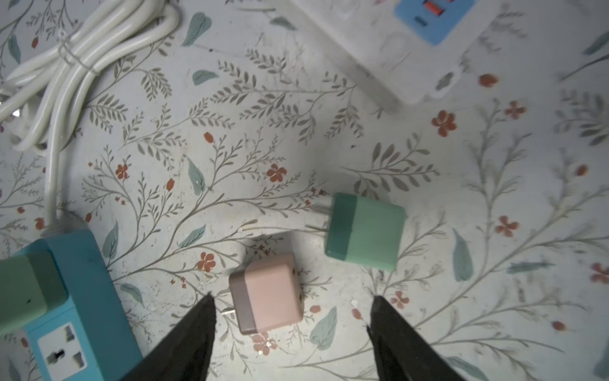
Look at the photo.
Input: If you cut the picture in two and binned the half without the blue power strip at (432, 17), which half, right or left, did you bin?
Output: Left.
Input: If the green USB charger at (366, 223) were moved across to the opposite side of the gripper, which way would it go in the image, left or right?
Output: Left.
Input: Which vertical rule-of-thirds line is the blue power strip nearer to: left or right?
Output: Right.
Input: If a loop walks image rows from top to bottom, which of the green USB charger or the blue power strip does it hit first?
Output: The blue power strip.
